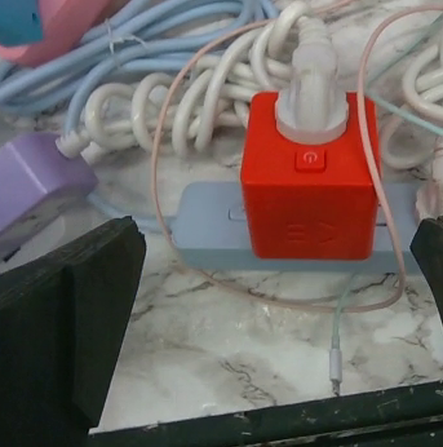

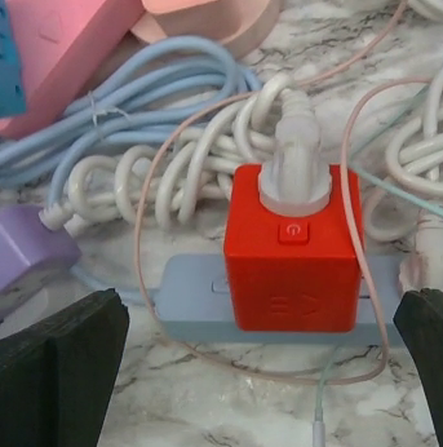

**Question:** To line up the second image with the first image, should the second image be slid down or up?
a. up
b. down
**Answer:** a

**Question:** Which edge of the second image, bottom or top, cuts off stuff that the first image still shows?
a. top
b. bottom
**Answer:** b

